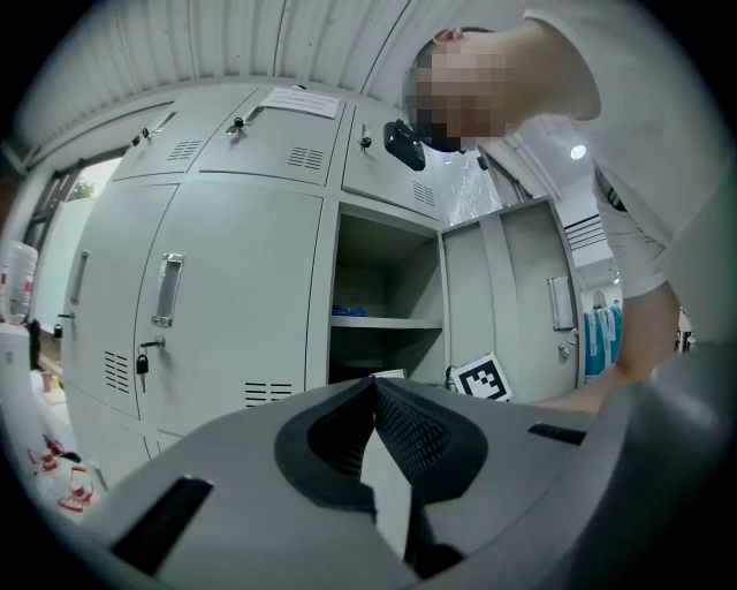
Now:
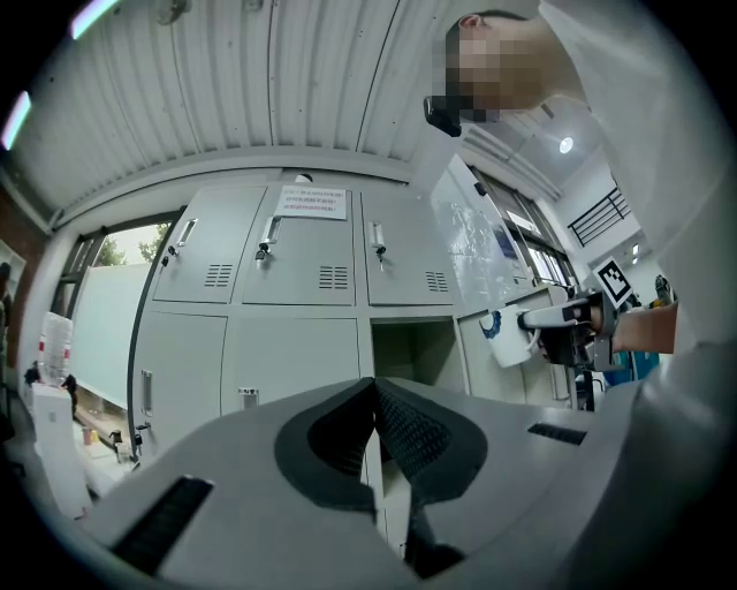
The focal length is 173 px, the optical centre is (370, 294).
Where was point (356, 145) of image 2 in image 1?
[362, 88]
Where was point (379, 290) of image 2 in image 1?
[355, 179]
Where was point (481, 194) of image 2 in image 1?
[483, 167]
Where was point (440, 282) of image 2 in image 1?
[427, 196]
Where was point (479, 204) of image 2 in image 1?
[479, 173]
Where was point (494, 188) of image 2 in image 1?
[496, 171]
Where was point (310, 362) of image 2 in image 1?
[255, 232]
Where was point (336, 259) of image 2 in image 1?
[314, 145]
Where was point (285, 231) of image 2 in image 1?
[265, 117]
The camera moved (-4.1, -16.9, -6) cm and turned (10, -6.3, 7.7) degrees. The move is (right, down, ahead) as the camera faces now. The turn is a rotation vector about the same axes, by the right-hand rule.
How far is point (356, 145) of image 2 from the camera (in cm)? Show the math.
Match in image 1: (362, 88)
Lens distortion: too large to triangulate
Estimated depth ≈ 122.6 cm
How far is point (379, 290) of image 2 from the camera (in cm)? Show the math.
Match in image 1: (355, 179)
Lens distortion: too large to triangulate
Estimated depth ≈ 42.3 cm
